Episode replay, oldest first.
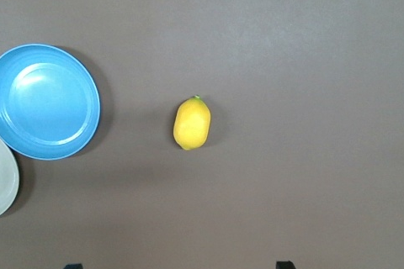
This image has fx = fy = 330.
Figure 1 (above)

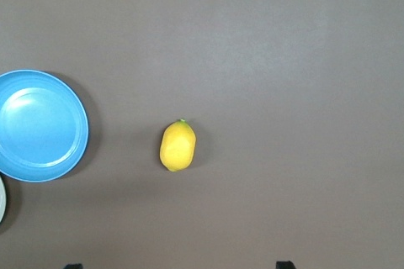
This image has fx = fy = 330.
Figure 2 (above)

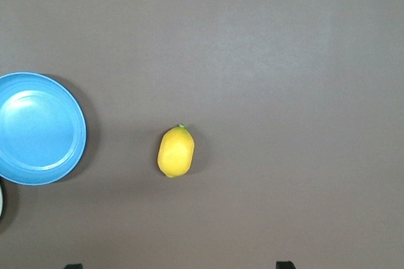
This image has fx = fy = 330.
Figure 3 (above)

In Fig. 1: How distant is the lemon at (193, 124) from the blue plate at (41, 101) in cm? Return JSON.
{"answer_cm": 27}
